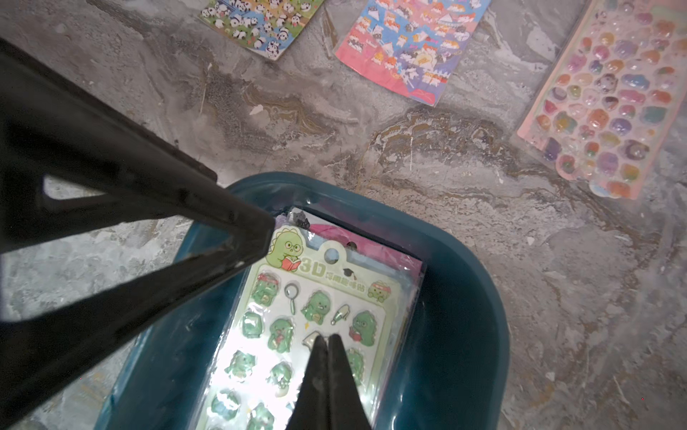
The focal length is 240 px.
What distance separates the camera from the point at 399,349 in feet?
0.503

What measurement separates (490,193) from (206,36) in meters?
0.286

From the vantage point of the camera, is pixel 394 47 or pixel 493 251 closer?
pixel 493 251

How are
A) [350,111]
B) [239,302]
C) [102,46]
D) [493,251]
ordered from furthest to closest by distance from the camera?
[102,46], [350,111], [493,251], [239,302]

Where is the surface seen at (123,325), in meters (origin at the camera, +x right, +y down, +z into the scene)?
(-0.046, 0.024, 0.053)

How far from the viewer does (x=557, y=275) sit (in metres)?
0.177

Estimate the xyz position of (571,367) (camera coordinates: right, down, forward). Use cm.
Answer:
(16.9, 10.0, 16.6)

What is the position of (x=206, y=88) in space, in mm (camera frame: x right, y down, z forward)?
(-112, -105, 219)

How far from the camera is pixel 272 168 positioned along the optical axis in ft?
0.663

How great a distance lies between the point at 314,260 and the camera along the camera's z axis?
6.25 inches

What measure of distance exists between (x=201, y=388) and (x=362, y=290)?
11.9cm

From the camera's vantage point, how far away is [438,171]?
196mm

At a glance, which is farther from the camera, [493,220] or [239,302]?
[493,220]

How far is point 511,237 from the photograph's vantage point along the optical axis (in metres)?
0.184

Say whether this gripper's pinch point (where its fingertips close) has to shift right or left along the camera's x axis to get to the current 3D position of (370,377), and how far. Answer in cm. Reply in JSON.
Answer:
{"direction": "right", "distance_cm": 2.5}

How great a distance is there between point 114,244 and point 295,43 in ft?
0.737

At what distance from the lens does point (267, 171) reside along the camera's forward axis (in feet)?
0.664

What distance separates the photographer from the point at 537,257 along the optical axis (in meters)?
0.180

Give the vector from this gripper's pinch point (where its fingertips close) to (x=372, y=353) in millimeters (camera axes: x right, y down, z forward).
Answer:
(26, 31, 54)

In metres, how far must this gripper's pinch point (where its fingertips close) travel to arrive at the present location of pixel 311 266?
0.067

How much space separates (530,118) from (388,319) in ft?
0.635

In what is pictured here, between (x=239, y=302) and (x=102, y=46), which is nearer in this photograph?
(x=239, y=302)

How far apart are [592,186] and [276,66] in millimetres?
278

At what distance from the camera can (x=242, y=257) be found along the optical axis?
8.0 centimetres

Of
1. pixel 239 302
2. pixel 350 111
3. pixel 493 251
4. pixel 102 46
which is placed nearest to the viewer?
pixel 239 302

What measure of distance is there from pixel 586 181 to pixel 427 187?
0.404 feet

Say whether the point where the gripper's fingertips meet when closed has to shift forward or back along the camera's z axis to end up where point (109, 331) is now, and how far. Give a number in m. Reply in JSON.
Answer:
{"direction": "back", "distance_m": 0.044}
